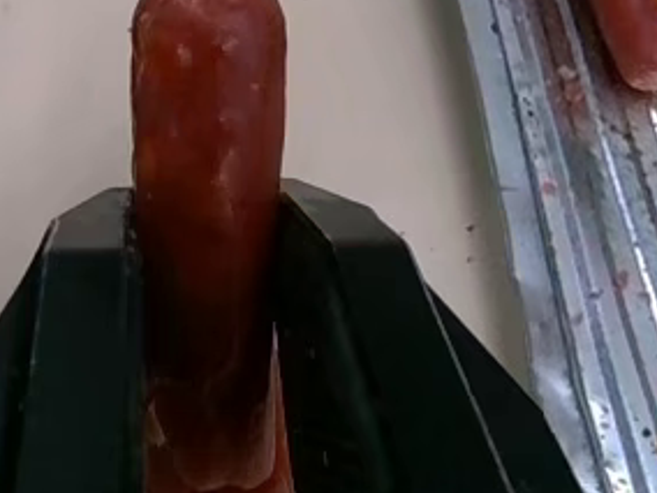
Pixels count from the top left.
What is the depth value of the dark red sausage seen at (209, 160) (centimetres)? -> 7.8 cm
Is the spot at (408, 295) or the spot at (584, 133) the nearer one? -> the spot at (408, 295)
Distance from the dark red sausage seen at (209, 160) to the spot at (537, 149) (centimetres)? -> 13.3 cm
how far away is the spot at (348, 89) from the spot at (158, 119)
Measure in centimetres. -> 12.7 cm
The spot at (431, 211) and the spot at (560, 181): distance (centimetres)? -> 2.7 cm
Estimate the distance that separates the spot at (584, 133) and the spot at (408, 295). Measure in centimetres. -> 14.1 cm
